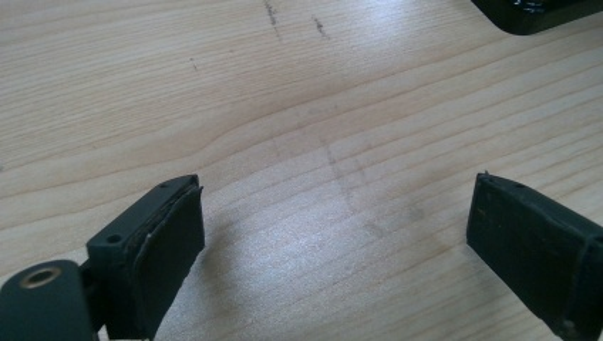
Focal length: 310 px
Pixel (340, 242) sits 10.7 cm from the camera.
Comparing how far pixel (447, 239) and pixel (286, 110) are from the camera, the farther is pixel (286, 110).
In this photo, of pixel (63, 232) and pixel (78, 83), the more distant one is pixel (78, 83).
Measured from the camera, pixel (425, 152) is 12.1 cm away.
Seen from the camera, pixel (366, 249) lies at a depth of 10.5 cm.
